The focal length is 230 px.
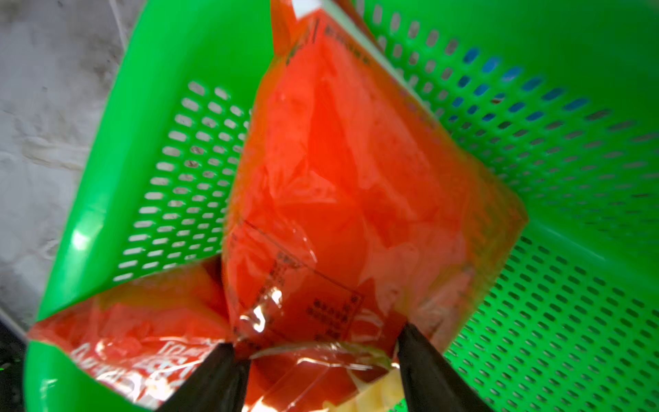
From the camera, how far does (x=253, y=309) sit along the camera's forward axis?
7.4 cm

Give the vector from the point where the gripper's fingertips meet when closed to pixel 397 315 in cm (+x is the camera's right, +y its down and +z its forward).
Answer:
(2.4, -1.5, -1.7)

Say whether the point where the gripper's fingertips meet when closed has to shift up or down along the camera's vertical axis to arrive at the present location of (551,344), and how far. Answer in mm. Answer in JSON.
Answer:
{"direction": "down", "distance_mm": 34}

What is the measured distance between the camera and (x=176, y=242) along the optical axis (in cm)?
13.2

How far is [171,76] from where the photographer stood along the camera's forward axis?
3.49 inches

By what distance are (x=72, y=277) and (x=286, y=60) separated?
12.2 centimetres

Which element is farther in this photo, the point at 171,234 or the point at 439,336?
the point at 171,234

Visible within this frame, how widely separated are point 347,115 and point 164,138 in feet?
0.264

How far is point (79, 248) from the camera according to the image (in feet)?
0.313

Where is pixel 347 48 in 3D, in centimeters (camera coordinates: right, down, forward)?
(0.7, -4.7, 7.4)

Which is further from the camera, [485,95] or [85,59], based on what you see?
[85,59]

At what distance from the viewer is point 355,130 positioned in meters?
0.072

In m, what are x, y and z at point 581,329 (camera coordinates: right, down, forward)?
(0.162, 0.074, 0.145)

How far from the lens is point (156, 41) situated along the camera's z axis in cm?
8.5

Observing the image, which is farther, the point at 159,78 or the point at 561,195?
the point at 561,195

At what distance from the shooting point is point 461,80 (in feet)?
0.317

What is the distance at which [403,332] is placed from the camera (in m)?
0.087

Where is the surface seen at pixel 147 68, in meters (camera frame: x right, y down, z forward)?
(-0.066, -0.047, 0.086)

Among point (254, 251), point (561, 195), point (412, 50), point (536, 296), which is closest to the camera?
point (254, 251)

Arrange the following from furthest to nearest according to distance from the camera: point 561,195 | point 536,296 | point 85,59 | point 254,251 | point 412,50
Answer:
point 85,59 > point 536,296 > point 561,195 > point 412,50 > point 254,251

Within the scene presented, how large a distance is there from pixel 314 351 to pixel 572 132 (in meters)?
0.126

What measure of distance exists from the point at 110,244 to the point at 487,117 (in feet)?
0.585

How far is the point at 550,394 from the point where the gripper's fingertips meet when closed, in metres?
0.170

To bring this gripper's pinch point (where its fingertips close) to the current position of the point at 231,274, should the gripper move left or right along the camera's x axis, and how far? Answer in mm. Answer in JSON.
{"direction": "left", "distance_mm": 32}

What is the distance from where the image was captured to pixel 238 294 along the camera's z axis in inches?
3.00

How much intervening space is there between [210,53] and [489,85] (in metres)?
0.112

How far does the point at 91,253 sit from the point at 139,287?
2.3 centimetres
